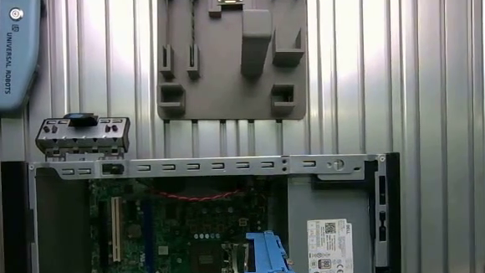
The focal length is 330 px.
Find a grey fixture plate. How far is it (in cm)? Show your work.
Pixel: (230, 53)
Endpoints: (158, 48), (306, 48)
Size in pixels = 306 − 158 = 148 px
Physical size ≈ 19.9 cm
Distance from the camera = focal length × physical size / size in pixels = 330 × 19.9 / 148 = 44.4 cm
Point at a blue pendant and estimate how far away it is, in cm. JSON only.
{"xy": [5, 53], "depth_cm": 42.7}
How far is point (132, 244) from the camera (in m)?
0.448
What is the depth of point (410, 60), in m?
0.468
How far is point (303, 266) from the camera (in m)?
0.312
